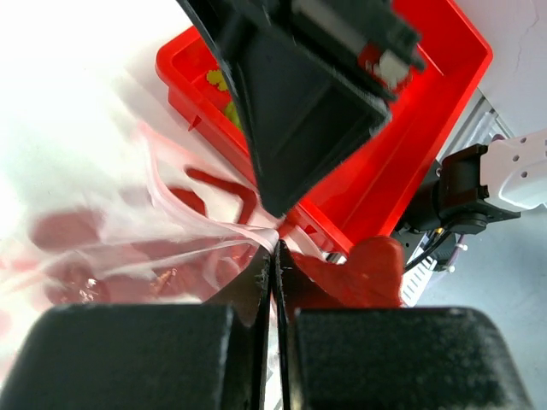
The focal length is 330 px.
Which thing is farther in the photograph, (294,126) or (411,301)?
(411,301)

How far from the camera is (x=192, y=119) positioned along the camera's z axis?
35.3 centimetres

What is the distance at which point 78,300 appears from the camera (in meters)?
0.30

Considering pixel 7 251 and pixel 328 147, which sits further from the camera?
pixel 7 251

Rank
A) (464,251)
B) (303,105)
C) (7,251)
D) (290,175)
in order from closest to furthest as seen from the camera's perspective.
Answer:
(303,105)
(290,175)
(7,251)
(464,251)

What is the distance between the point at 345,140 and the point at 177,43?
0.802 ft

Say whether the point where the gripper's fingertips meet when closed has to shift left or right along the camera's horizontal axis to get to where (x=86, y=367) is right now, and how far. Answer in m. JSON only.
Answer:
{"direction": "left", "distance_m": 0.016}

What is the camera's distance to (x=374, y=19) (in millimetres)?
108

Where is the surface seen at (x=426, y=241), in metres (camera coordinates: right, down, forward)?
(0.215, 0.048, 0.478)

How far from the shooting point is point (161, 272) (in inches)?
12.56

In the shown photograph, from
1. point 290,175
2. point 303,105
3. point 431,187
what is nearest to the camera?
point 303,105

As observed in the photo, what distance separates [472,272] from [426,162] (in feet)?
0.72

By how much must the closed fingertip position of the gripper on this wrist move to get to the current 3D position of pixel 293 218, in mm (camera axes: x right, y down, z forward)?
(21, -6, 230)

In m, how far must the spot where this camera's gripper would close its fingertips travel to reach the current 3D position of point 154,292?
0.21

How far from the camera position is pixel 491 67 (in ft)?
1.88

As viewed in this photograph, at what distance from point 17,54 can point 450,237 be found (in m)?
0.57

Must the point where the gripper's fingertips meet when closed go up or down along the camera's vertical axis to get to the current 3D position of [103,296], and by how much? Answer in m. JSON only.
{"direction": "down", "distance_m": 0.064}

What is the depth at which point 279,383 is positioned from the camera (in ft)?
0.21

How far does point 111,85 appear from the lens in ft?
1.13

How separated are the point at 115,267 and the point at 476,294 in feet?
1.64

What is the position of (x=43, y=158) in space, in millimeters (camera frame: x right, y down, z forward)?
(-216, -46, 306)

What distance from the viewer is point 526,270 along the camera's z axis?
56.3 centimetres

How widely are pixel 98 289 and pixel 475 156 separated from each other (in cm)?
40.2

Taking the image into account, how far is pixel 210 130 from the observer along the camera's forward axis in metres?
0.35

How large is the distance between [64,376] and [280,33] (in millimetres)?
116

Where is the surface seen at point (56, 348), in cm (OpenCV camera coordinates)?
(-2.1, 1.4, 3.2)

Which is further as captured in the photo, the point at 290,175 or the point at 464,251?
the point at 464,251
